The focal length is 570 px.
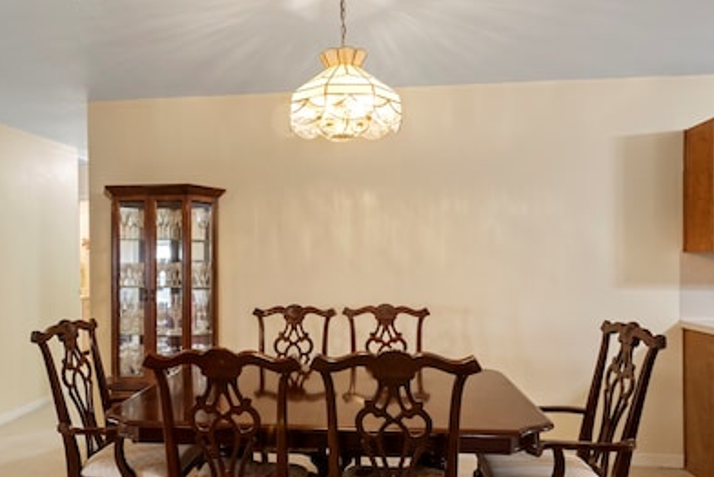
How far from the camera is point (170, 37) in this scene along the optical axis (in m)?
2.91

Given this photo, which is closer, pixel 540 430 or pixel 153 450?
pixel 540 430

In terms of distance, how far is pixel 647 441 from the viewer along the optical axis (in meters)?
3.64

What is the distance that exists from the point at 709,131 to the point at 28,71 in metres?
3.95

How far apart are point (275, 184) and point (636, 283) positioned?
2.40 meters

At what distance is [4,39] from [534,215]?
125 inches

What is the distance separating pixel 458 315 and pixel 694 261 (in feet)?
4.85

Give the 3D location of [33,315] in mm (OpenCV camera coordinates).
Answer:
(-2860, 686, 4853)

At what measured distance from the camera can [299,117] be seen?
7.32ft

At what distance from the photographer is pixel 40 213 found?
498 centimetres

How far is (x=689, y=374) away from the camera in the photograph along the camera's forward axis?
3.57 metres

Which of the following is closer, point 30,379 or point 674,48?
point 674,48

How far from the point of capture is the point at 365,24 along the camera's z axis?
2797 mm

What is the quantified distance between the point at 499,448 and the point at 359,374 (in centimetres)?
94

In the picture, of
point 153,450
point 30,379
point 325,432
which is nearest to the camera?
point 325,432

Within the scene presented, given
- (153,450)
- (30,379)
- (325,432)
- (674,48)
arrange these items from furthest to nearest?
(30,379) → (674,48) → (153,450) → (325,432)

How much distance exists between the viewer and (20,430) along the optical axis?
13.7 feet

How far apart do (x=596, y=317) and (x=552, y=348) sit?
0.33 meters

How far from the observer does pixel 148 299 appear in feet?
11.6

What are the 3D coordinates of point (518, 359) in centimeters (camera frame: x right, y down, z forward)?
(103, 79, 369)

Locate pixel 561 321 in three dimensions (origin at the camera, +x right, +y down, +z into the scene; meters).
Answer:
(1.30, 0.54, 3.69)

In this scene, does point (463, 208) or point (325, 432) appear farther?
point (463, 208)

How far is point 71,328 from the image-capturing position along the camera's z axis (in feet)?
8.40
